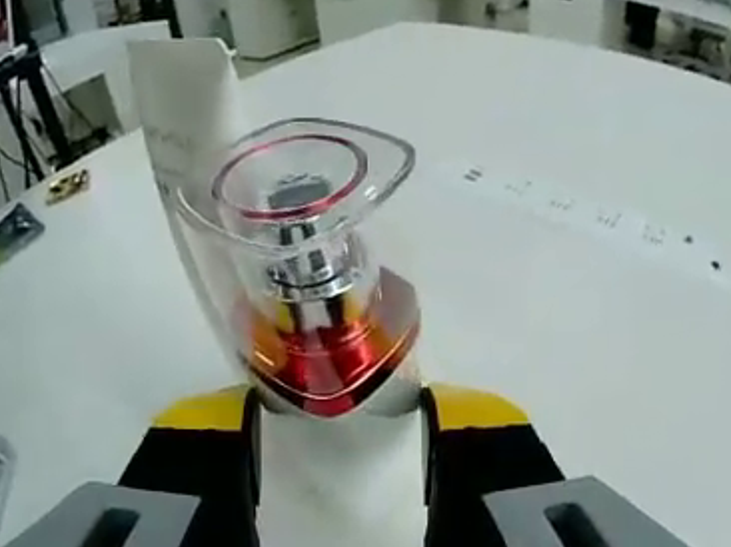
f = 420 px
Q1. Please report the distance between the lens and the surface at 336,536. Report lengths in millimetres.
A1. Around 171 millimetres.

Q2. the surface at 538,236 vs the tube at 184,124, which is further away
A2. The surface at 538,236.

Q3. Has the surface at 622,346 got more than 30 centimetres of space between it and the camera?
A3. No.

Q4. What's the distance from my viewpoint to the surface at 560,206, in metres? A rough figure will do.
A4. Around 0.33 metres.

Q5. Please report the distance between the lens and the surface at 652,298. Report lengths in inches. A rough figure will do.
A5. Around 10 inches.

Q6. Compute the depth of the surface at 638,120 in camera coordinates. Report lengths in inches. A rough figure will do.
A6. Around 18 inches.

